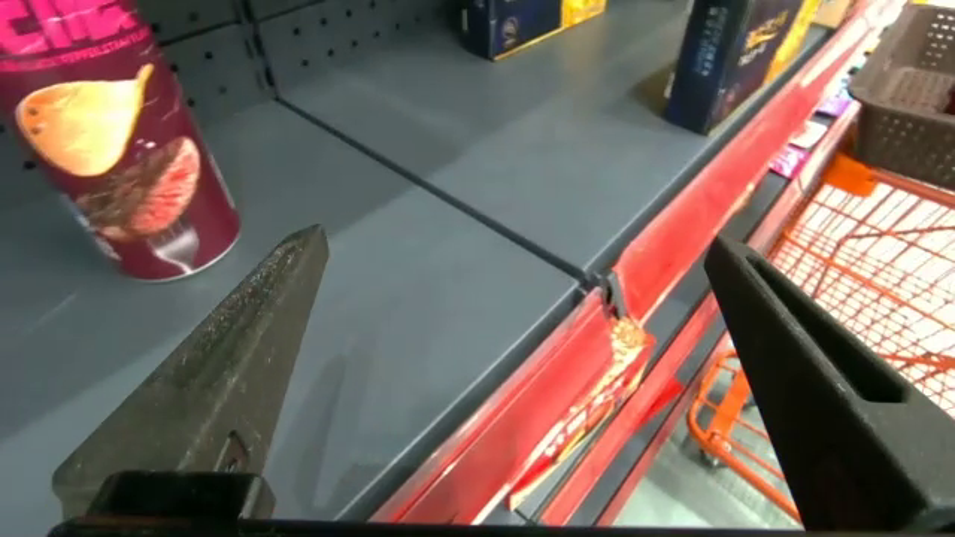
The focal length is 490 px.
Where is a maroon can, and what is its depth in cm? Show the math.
Location: (129, 149)
Edges: (41, 169), (181, 90)
Span in the image = √((181 − 41)² + (169 − 90)²) = 161 px
Physical span ≈ 6.6 cm
Depth = focal length × physical span / span in the image = 490 × 6.6 / 161 = 20.1 cm
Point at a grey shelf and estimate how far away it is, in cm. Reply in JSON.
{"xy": [493, 164], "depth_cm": 31.0}
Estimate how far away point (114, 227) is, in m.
0.222
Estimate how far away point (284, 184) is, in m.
0.300
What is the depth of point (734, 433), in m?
1.021
